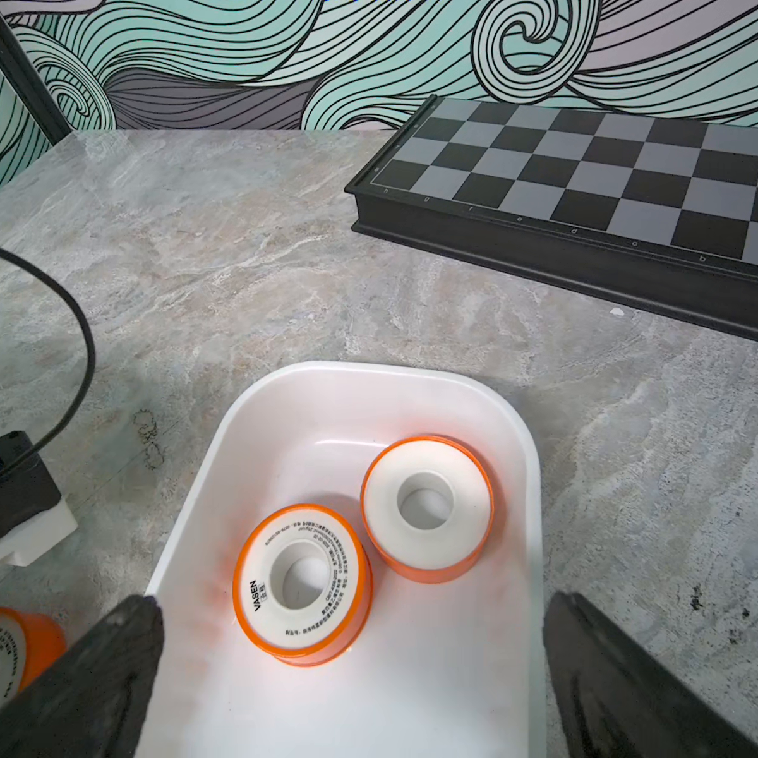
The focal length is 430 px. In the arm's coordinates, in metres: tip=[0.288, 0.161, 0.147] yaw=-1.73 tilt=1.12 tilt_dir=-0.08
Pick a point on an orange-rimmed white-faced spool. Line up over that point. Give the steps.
Orange-rimmed white-faced spool: at (304, 575)
Going straight down, the gripper lands at: (396, 673)
Offset right in the picture ≈ -0.046 m
Offset up in the picture ≈ 0.041 m
Picture right, in the arm's axes = (cos(yaw), sin(yaw)) = (cos(-1.73), sin(-1.73)) = (-0.159, -0.987)
Picture up, in the arm's axes = (-sin(yaw), cos(yaw)) = (0.987, -0.159)
Move = offset right · picture right + offset up · picture up = -0.046 · (-0.159, -0.987) + 0.041 · (0.987, -0.159) = (0.048, 0.039) m
New position = tip + move = (0.288, 0.161) + (0.048, 0.039) = (0.336, 0.200) m
Distance to move = √(0.048² + 0.039²) = 0.062 m
Lined up already (within 0.02 m)? 0.062 ≥ 0.02, so no
